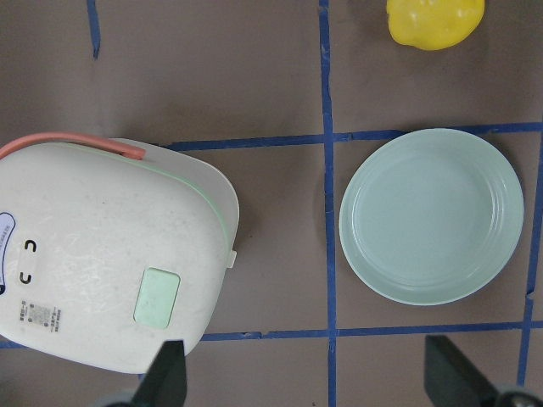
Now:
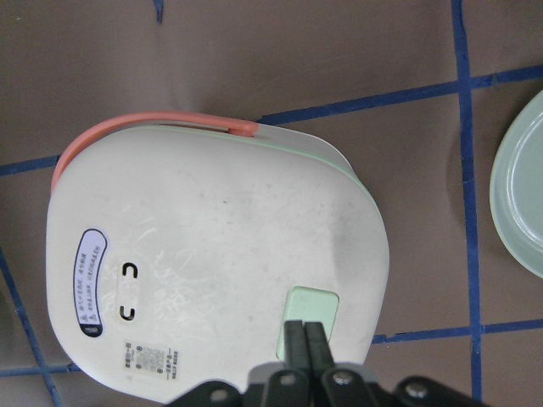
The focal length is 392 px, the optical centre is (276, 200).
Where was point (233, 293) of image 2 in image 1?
[104, 269]
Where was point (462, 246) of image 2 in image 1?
[323, 262]
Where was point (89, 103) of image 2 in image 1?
[29, 114]
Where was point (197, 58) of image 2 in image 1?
[123, 90]
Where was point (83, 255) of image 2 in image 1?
out of view
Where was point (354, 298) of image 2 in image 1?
[191, 280]
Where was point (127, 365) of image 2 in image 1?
[21, 319]
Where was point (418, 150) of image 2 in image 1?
[292, 183]
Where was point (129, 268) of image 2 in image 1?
[30, 244]
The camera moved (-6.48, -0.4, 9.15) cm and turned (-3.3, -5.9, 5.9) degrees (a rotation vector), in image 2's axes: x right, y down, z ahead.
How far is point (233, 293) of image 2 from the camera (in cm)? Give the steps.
In image 1: (104, 269)
Lens distortion: small
Corrected for the turn = (104, 269) rotated by (3.3, 5.9, -5.9) degrees = (158, 258)
Shift in x = 158 - 233 = -75 px
Pixels from centre = 158 - 276 = -118 px
Depth = (focal length * move right - pixels from centre * move ahead) / shift = (392 * (-6.48) - (-118) * 9.15) / (-75) = (-2540.16 - (-1079.7)) / (-75) = -1460.46 / (-75) = 19.5 cm
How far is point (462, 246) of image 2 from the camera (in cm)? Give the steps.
In image 1: (323, 262)
Lens distortion: small
Corrected for the turn = (323, 262) rotated by (3.3, 5.9, -5.9) degrees = (369, 233)
Shift in x = 369 - 462 = -93 px
Pixels from centre = 369 - 276 = 93 px
Depth = (focal length * move right - pixels from centre * move ahead) / shift = (392 * (-6.48) - 93 * 9.15) / (-93) = (-2540.16 - 850.95) / (-93) = -3391.11 / (-93) = 36.5 cm
